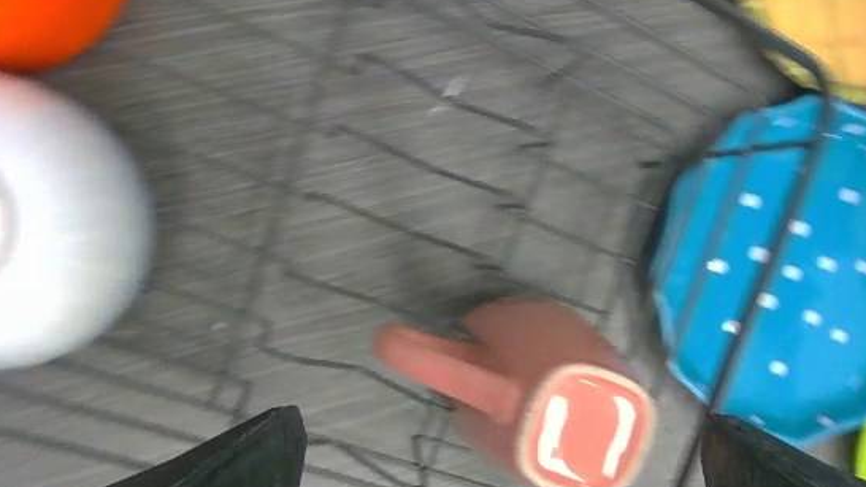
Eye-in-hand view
Q: Which item is closer to the fingertips of the robot's gripper, the blue white-dotted scalloped plate at (846, 325) or the dish rack at (411, 122)?
A: dish rack
Q: To reach the blue white-dotted scalloped plate at (846, 325), does the pinkish-tan mug need to go left or right, judging by the image?
A: right
Q: Measured from the camera, is the pinkish-tan mug farther or closer than the blue white-dotted scalloped plate at (846, 325)?
A: closer
Q: To reach the pinkish-tan mug in this image, which way should the blue white-dotted scalloped plate at (846, 325) go vertically?
A: down
